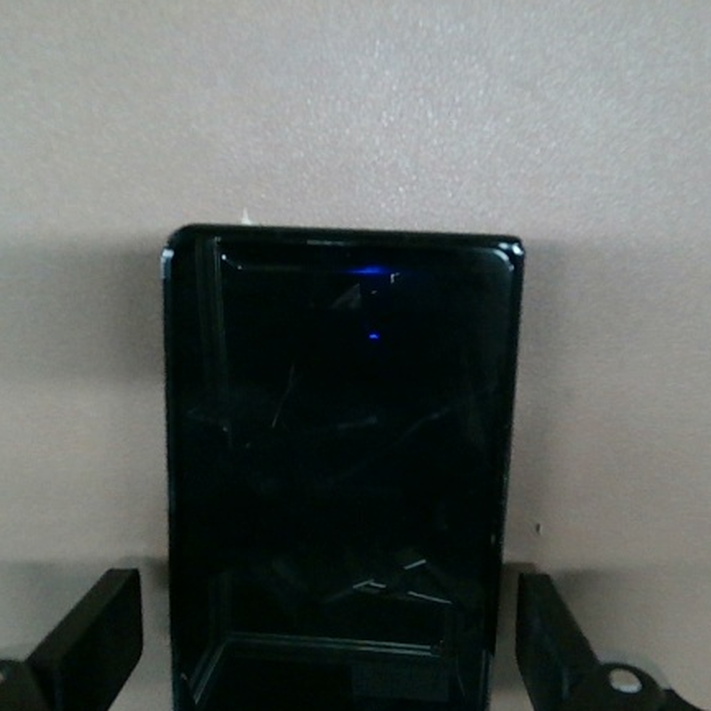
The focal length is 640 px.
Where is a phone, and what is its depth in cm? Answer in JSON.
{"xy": [342, 362], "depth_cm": 12.4}
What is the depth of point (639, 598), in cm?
14.6
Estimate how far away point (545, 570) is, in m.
0.145
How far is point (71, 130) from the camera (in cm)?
12.8
